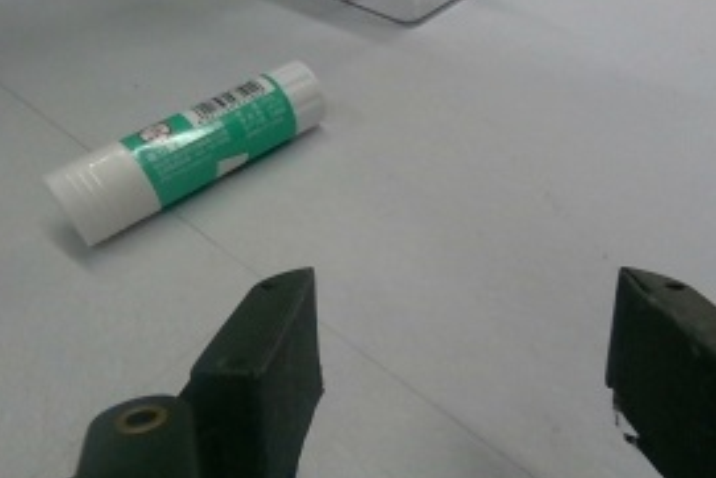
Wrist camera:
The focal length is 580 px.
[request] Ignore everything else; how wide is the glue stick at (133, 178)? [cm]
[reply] Something like 2.4 centimetres.
